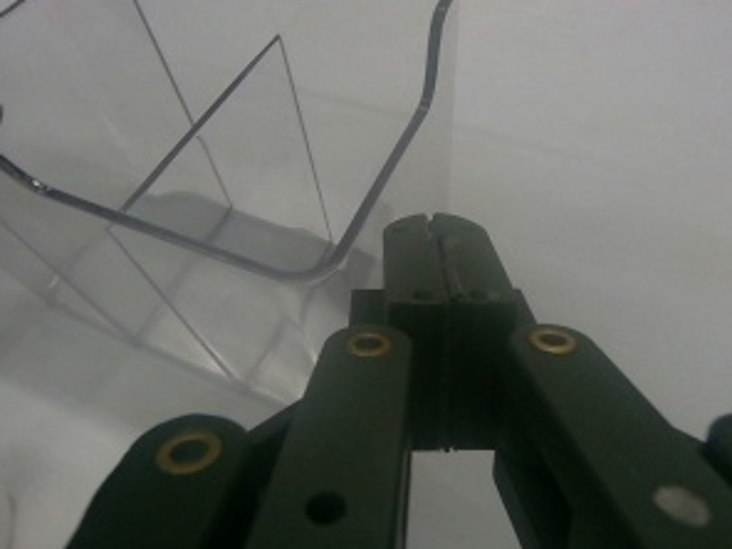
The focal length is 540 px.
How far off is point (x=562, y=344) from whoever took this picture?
0.073 m
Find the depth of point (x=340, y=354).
0.072 m
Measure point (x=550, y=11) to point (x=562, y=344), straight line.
0.237 m
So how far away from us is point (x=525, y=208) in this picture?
0.190 m
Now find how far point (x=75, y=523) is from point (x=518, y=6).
0.274 m
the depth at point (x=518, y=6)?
0.259 m
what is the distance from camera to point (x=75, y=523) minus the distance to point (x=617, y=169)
-0.049 m
